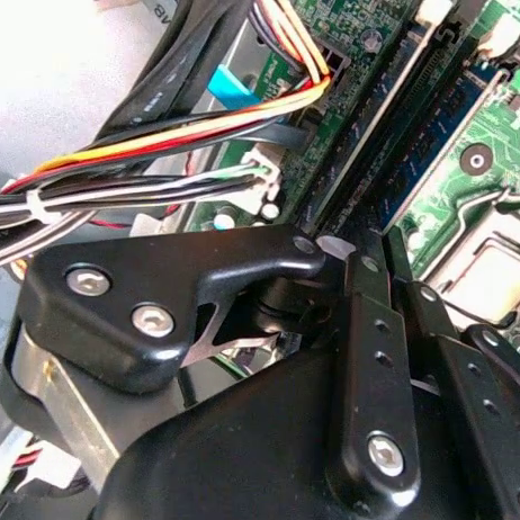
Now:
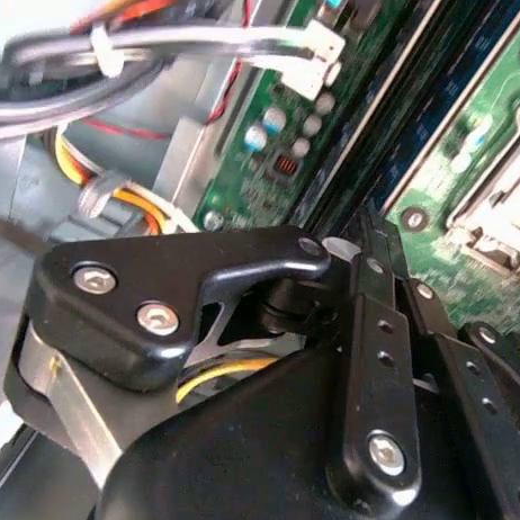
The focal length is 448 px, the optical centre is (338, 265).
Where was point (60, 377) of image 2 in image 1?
on the gripper
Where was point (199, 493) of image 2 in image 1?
on the gripper
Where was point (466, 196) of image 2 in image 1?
hidden
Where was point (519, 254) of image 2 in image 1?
hidden
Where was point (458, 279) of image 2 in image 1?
hidden
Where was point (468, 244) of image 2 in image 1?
hidden
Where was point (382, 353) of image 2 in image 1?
on the gripper
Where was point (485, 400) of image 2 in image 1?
on the gripper
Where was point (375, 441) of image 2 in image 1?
on the gripper
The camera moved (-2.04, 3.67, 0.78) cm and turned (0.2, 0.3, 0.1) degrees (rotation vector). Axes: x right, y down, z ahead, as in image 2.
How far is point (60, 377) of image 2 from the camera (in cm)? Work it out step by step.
Match in image 1: it moves with the camera, so can't triangulate
Depth ≈ 7.2 cm
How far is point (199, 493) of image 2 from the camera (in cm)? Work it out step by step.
Match in image 1: it moves with the camera, so can't triangulate
Depth ≈ 5.5 cm
